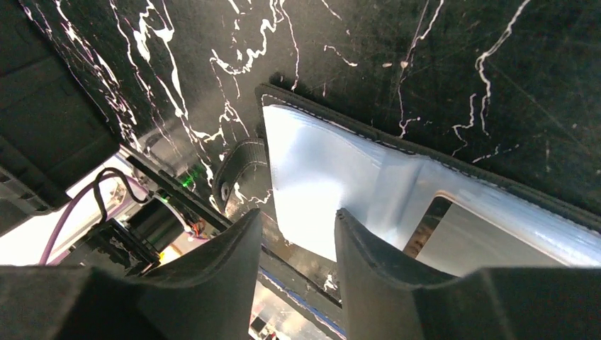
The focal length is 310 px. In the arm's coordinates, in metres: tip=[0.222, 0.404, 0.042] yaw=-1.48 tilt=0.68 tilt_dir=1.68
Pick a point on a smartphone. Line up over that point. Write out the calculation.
Smartphone: at (423, 230)
Going straight down, the gripper lands at: (306, 202)
Gap right in the image: about 0.051 m
Gap up in the image: about 0.022 m (measured parallel to the ground, though from here the point appears below the landing spot)
Image right, in the arm's axes = (cos(yaw), sin(yaw)) = (cos(-1.48), sin(-1.48)) = (0.091, -0.996)
Image up, in the arm's axes = (-sin(yaw), cos(yaw)) = (0.996, 0.091)
Move = gap right * image right + gap up * image up = 0.051 * (0.091, -0.996) + 0.022 * (0.996, 0.091) = (0.027, -0.049) m
Goal = tip + move = (0.222, 0.404) + (0.027, -0.049) = (0.249, 0.355) m
Length of the move = sqrt(0.027^2 + (-0.049)^2) = 0.056 m
Lined up before moving (within 0.02 m)? 0.056 >= 0.02, so no
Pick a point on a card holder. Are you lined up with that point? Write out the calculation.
Card holder: at (333, 162)
Going straight down, the gripper lands at: (306, 202)
Gap right in the image: about 0.010 m
Gap up in the image: about 0.034 m
Image right, in the arm's axes = (cos(yaw), sin(yaw)) = (cos(-1.48), sin(-1.48)) = (0.091, -0.996)
Image up, in the arm's axes = (-sin(yaw), cos(yaw)) = (0.996, 0.091)
Move = gap right * image right + gap up * image up = 0.010 * (0.091, -0.996) + 0.034 * (0.996, 0.091) = (0.035, -0.007) m
Goal = tip + move = (0.222, 0.404) + (0.035, -0.007) = (0.257, 0.397) m
Length of the move = sqrt(0.035^2 + (-0.007)^2) = 0.036 m
Lined up (within 0.02 m)? 0.036 >= 0.02, so no
